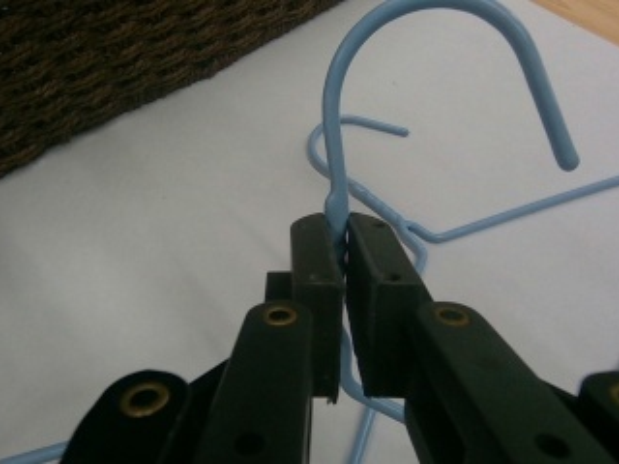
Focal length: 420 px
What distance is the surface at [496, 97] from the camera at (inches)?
The surface at [496, 97] sits about 10.9 inches away.

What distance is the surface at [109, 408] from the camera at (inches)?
The surface at [109, 408] sits about 2.1 inches away.

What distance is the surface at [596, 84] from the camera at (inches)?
The surface at [596, 84] sits about 11.2 inches away.

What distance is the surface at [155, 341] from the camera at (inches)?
The surface at [155, 341] sits about 7.7 inches away.

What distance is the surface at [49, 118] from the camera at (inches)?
The surface at [49, 118] sits about 9.0 inches away.

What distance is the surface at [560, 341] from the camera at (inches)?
The surface at [560, 341] sits about 7.9 inches away.

